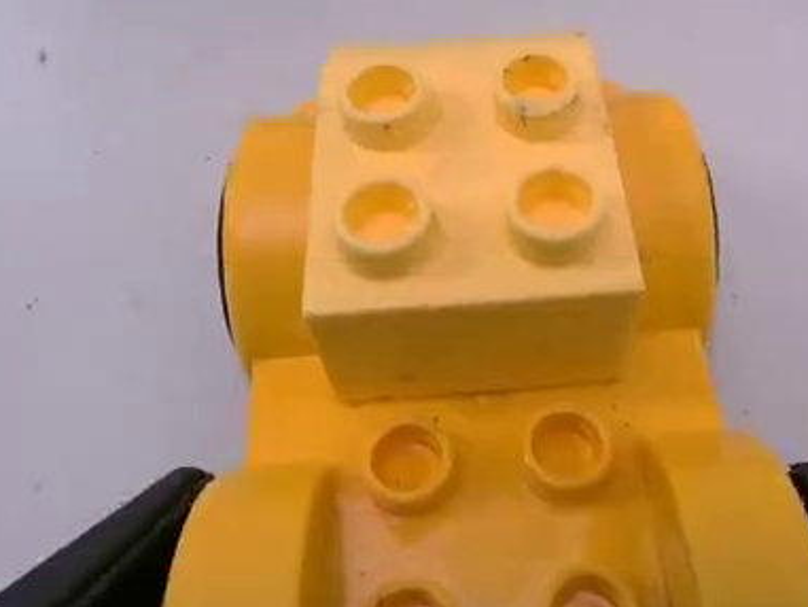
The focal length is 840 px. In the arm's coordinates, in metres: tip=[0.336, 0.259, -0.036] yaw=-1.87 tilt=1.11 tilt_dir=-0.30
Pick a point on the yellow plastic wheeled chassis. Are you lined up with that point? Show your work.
Yellow plastic wheeled chassis: at (495, 406)
Spot straight below the gripper: (504, 514)
Gap right in the picture ≈ -0.001 m
Gap up in the picture ≈ 0.005 m
Picture right, in the arm's axes = (cos(yaw), sin(yaw)) = (cos(-1.87), sin(-1.87)) = (-0.295, -0.956)
Picture up, in the arm's axes = (-sin(yaw), cos(yaw)) = (0.956, -0.295)
Move = gap right · picture right + gap up · picture up = -0.001 · (-0.295, -0.956) + 0.005 · (0.956, -0.295) = (0.005, -0.001) m
Target = tip + move = (0.336, 0.259) + (0.005, -0.001) = (0.341, 0.258) m
Distance to move = √(0.005² + (-0.001)²) = 0.005 m
Lined up (within 0.02 m)? 0.005 < 0.02, so yes
